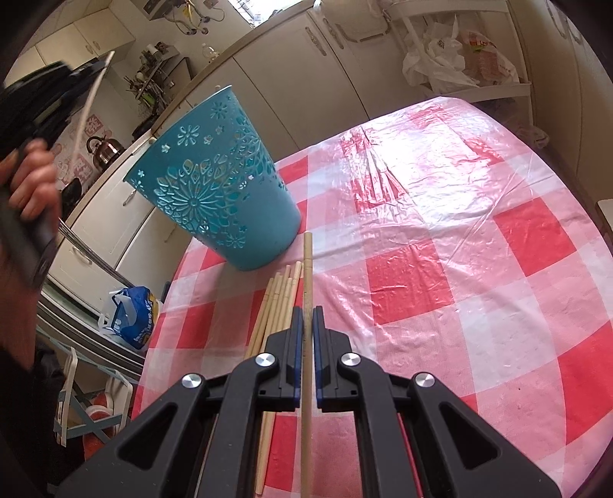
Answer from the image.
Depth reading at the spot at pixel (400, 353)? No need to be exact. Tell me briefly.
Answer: Around 13 cm.
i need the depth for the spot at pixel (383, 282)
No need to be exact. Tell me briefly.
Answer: The camera is 16 cm from the spot at pixel (383, 282).
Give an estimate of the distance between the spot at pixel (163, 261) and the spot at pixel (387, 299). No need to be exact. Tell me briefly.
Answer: roughly 134 cm
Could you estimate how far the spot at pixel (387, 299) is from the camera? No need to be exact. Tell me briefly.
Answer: Close to 15 cm.
